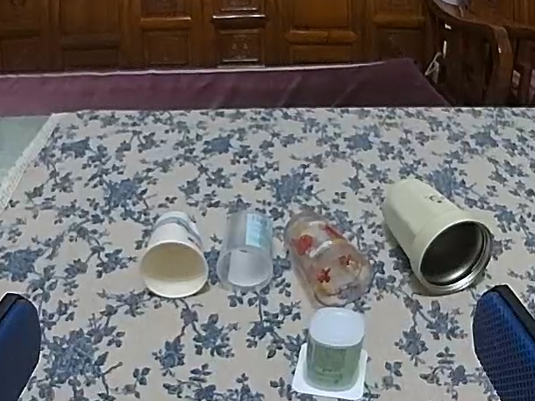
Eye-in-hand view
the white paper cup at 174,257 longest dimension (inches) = 4
